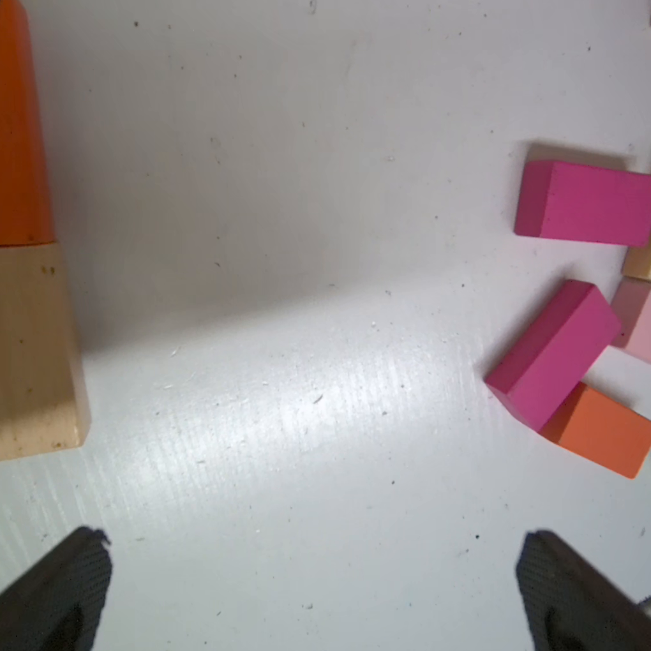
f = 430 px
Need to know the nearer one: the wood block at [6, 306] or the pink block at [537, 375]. The wood block.
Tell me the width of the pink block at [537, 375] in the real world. The pink block at [537, 375]: about 3.1 cm.
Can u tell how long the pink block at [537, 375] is Around 6.2 cm, longest side.
